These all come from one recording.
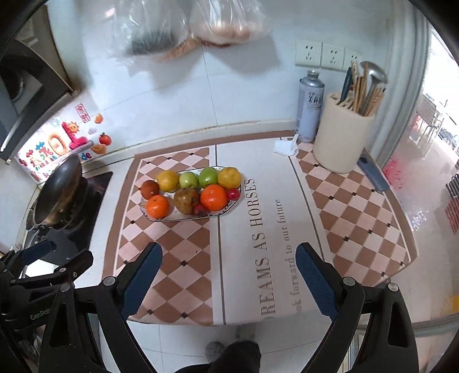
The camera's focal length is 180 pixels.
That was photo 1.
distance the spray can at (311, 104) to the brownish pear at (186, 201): 17.4 inches
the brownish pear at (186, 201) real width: 2.4 inches
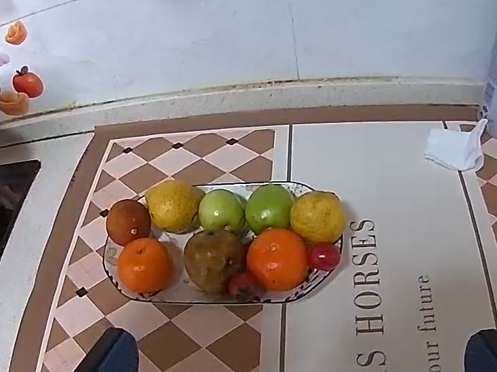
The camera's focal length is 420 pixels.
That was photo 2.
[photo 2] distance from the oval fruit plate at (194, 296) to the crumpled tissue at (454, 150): 14.9 inches
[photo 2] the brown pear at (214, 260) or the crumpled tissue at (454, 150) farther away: The crumpled tissue
